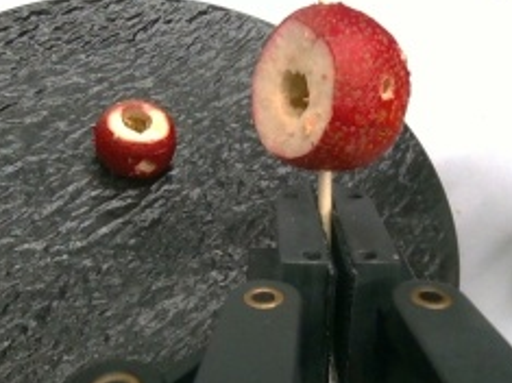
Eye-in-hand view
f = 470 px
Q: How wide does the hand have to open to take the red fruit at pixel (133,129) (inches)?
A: 1.1 inches
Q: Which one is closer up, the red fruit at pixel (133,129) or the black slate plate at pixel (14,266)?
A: The black slate plate
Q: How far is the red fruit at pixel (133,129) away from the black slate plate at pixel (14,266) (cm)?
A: 6.1 centimetres
